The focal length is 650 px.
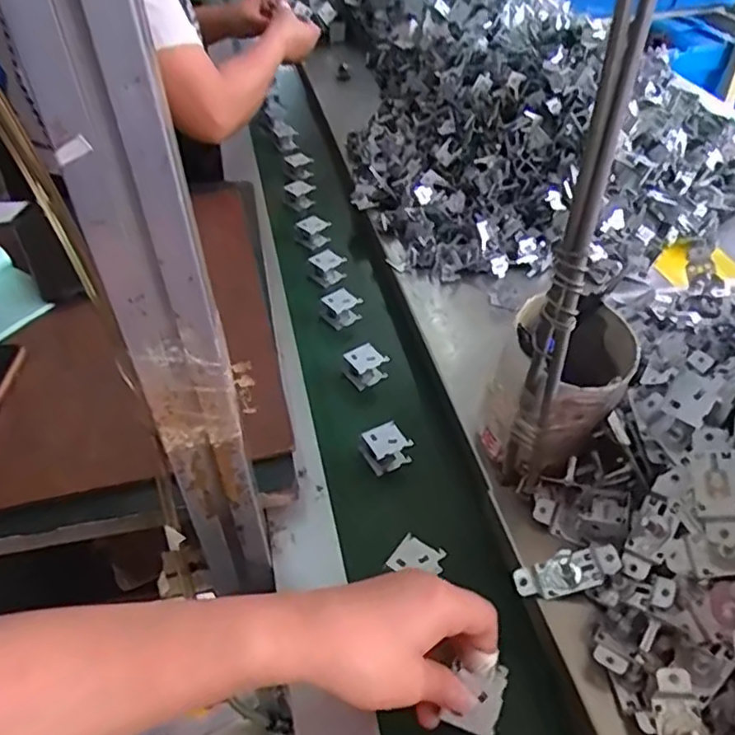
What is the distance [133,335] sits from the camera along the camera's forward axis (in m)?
0.292

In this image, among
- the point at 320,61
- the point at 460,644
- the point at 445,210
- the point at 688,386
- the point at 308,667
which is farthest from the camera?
the point at 320,61

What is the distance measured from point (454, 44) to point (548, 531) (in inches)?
27.60

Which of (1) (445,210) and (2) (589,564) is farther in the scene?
(1) (445,210)

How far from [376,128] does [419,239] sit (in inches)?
10.07

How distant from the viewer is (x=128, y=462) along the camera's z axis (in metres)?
0.487

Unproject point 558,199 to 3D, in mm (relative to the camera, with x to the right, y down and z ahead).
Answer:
(208, -183, 707)

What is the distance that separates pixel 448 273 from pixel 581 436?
0.281 metres

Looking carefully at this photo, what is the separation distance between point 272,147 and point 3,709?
0.802m

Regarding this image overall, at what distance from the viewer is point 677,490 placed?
38.5cm

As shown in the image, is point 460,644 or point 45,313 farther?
point 45,313

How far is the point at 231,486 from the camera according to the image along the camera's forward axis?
37.7 centimetres

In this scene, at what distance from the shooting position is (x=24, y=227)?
752 mm

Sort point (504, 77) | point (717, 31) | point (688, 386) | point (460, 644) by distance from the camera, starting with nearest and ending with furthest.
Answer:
point (460, 644) → point (688, 386) → point (504, 77) → point (717, 31)

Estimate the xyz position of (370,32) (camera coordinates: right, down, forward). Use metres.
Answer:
(0.006, -0.647, 1.251)

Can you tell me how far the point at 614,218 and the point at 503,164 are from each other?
0.447 ft

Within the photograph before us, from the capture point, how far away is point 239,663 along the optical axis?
0.295 metres

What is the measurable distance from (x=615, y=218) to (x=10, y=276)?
639mm

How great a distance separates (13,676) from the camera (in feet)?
0.888

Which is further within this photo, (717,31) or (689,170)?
(717,31)

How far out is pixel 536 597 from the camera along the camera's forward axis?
0.402 meters

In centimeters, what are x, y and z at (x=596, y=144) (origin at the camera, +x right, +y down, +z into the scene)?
(10.4, -10.2, 29.5)

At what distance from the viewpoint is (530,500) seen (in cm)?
44.8
